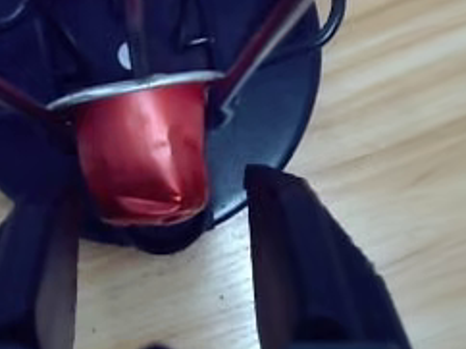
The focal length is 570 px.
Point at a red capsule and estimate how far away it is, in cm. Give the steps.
Position in the image: (147, 151)
Edge pixels: (139, 82), (157, 224)
Size in pixels = √((157 − 139)² + (224 − 82)²) = 143 px
Real size ≈ 2.8 cm
Depth = focal length × real size / size in pixels = 570 × 2.8 / 143 = 11.2 cm
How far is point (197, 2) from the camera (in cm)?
16.9
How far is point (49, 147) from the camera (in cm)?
16.9
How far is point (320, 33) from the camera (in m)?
0.168
